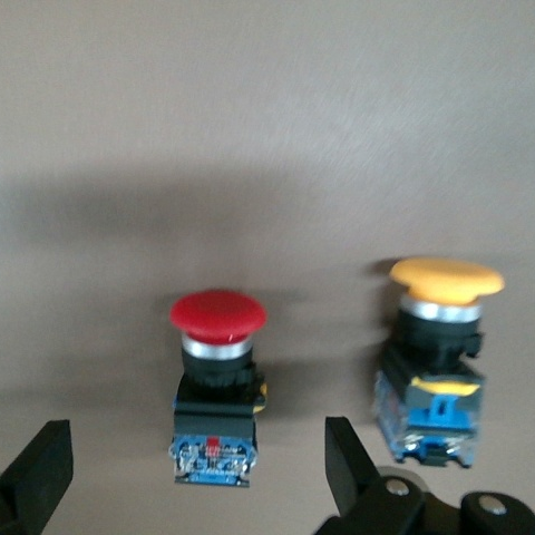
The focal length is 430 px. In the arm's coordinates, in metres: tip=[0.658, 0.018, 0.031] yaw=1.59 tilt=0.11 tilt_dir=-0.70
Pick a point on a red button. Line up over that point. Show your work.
Red button: pixel (216, 385)
Spot straight below the gripper: (201, 413)
Error right in the picture ~ 0.006 m
Error up in the picture ~ 0.012 m
Picture right, in the arm's axes = (cos(yaw), sin(yaw)) = (cos(1.59), sin(1.59)) = (-0.019, 1.000)
Picture up, in the arm's axes = (-sin(yaw), cos(yaw)) = (-1.000, -0.019)
Move = error right * picture right + error up * picture up = 0.006 * (-0.019, 1.000) + 0.012 * (-1.000, -0.019) = (-0.012, 0.006) m
New position = tip + move = (0.658, 0.018) + (-0.012, 0.006) = (0.646, 0.024) m
Length of the move = sqrt((-0.012)**2 + 0.006**2) = 0.013 m
Lined up already (within 0.02 m)? 0.013 < 0.02, so yes
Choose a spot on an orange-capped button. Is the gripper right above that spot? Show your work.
Orange-capped button: pixel (435, 357)
Spot straight below the gripper: (201, 413)
Error right in the picture ~ 0.090 m
Error up in the picture ~ 0.025 m
Picture right, in the arm's axes = (cos(yaw), sin(yaw)) = (cos(1.59), sin(1.59)) = (-0.019, 1.000)
Picture up, in the arm's axes = (-sin(yaw), cos(yaw)) = (-1.000, -0.019)
Move = error right * picture right + error up * picture up = 0.090 * (-0.019, 1.000) + 0.025 * (-1.000, -0.019) = (-0.027, 0.090) m
New position = tip + move = (0.658, 0.018) + (-0.027, 0.090) = (0.631, 0.108) m
Length of the move = sqrt((-0.027)**2 + 0.090**2) = 0.094 m
Lined up (within 0.02 m)? 0.094 >= 0.02, so no
